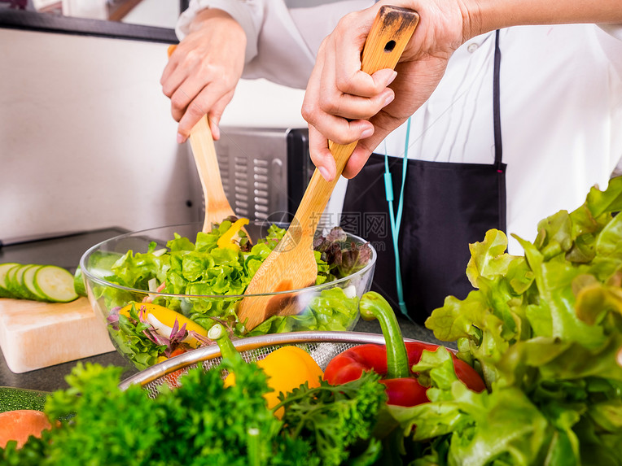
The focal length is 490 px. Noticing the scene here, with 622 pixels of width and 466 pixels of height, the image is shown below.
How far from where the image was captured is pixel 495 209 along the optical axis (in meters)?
0.92

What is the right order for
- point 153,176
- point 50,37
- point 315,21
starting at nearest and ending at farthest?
point 315,21 → point 50,37 → point 153,176

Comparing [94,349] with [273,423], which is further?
[94,349]

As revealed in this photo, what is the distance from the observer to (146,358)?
0.59m

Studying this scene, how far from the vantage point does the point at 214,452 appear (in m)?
0.21

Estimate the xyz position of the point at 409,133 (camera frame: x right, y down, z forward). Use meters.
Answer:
(0.21, -0.21, 1.02)

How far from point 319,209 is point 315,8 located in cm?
87

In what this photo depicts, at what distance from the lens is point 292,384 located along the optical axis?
15.2 inches

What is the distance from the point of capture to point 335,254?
0.77 metres

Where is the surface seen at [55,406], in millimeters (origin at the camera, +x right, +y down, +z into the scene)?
(-110, 75, 213)

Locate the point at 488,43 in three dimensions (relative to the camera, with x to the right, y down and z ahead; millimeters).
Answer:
(350, -373, 949)

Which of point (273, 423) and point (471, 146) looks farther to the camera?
point (471, 146)

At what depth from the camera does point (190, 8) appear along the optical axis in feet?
3.85

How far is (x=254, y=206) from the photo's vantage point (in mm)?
1466

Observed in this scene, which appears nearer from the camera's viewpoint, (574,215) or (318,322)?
(574,215)

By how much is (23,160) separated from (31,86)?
228mm

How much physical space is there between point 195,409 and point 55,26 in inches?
64.9

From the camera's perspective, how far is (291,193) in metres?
1.32

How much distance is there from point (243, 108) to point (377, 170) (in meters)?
1.05

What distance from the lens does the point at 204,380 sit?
0.24 m

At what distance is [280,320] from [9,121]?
1.33 meters

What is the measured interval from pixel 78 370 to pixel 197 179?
5.55ft

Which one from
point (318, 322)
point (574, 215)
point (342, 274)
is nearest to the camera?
point (574, 215)
